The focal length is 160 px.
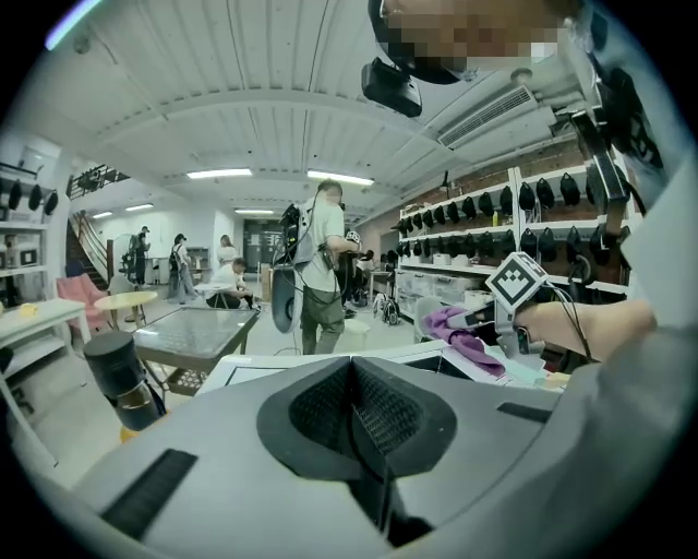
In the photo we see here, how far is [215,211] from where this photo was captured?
3.798m

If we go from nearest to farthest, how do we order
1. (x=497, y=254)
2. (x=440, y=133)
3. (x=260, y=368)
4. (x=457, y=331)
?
(x=457, y=331)
(x=260, y=368)
(x=497, y=254)
(x=440, y=133)

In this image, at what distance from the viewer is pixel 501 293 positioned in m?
0.196

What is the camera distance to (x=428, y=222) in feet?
7.476

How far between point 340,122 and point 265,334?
3.155 m

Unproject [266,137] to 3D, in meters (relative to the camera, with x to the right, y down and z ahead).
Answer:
(-1.292, -2.233, 2.012)

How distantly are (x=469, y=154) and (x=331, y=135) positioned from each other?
82.24 inches

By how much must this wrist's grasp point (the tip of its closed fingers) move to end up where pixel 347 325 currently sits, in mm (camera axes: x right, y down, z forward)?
(-8, 443, 1493)

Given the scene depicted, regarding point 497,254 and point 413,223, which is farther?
point 413,223

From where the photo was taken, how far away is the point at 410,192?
352.9 centimetres

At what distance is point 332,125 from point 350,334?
9.101ft

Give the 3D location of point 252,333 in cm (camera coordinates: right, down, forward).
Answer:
(-132.4, 80.2, 204.9)

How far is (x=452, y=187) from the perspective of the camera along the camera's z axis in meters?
2.071

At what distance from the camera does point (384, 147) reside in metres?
2.365

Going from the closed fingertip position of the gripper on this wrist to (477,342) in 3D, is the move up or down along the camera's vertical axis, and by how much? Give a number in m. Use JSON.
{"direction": "down", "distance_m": 0.067}

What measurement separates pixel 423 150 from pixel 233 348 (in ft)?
11.506

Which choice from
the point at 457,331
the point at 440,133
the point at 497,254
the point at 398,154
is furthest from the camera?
the point at 398,154

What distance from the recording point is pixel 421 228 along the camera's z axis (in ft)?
8.267

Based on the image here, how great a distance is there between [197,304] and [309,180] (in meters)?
3.738

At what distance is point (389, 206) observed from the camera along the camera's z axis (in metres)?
4.210

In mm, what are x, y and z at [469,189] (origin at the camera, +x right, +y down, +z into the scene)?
(1991, -1418, 2142)

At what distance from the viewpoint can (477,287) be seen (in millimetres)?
1867

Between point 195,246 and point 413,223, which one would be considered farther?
point 195,246

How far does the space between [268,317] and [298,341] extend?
1.041m

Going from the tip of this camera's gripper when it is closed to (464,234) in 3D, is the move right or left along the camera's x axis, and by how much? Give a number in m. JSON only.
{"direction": "right", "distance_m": 1.411}

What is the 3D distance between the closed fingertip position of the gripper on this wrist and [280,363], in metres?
0.343

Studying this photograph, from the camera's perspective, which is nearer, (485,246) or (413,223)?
(485,246)
